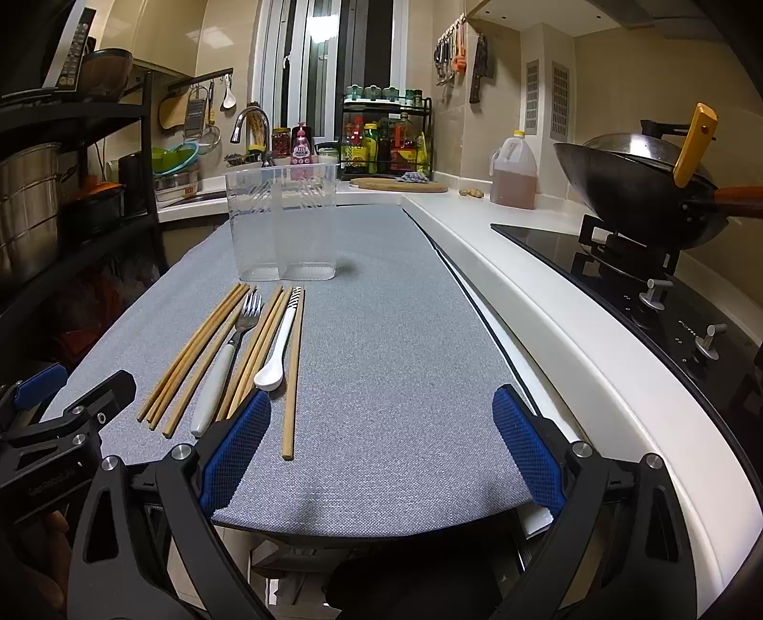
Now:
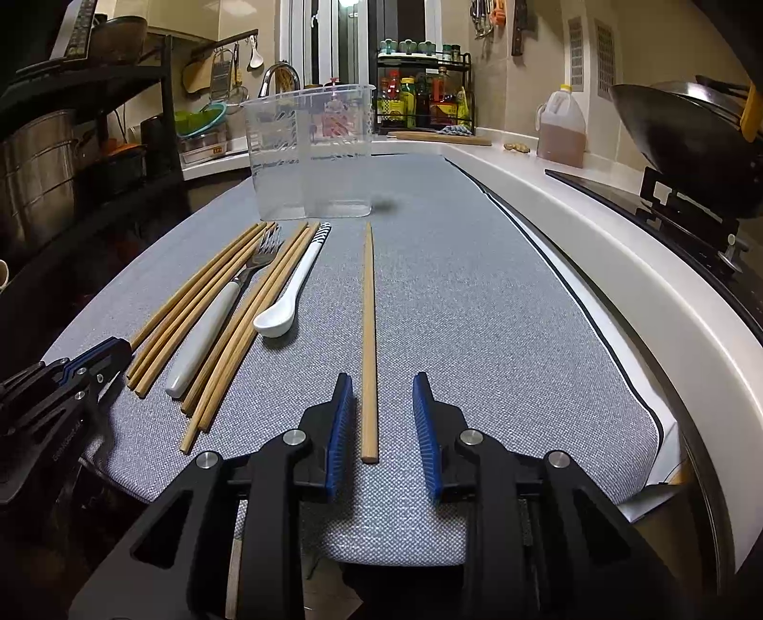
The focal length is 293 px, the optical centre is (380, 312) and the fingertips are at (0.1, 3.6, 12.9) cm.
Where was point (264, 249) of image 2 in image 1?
[248, 312]
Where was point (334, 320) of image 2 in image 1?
[311, 376]
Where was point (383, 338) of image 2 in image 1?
[348, 389]
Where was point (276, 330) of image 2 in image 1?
[271, 386]
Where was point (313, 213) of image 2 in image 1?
[285, 275]
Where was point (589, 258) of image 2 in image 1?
[513, 317]
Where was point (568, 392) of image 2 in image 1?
[483, 423]
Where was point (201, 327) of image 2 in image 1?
[210, 383]
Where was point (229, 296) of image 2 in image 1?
[227, 356]
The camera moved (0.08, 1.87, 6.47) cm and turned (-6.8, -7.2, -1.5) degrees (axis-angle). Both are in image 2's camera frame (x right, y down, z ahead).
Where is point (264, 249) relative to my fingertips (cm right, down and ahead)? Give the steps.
Match in image 1: (248, 312)
Lens distortion: too large to triangulate
Depth by eye ≈ 26.0 cm
Right of the camera ≈ -11.1 cm
Down from the camera ≈ -6.0 cm
From the fingertips = (right, down, depth) - fingertips = (-11.1, -6.0, 26.0) - (0.1, 3.6, 12.9) = (-11.2, -9.6, 13.1) cm
If I closed now, would that point be between the fingertips? no
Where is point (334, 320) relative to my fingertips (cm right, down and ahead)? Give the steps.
Match in image 1: (311, 376)
Lens distortion: too large to triangulate
Depth by eye ≈ 17.5 cm
Right of the camera = (x - centre x) * depth / focal length = (334 - 380) * 17.5 / 293 = -2.7 cm
Down from the camera = (y - centre y) * depth / focal length = (320 - 312) * 17.5 / 293 = 0.5 cm
From the fingertips = (right, down, depth) - fingertips = (-2.7, 0.5, 17.5) - (0.1, 3.6, 12.9) = (-2.8, -3.1, 4.6) cm
If I closed now, would that point be between the fingertips? no
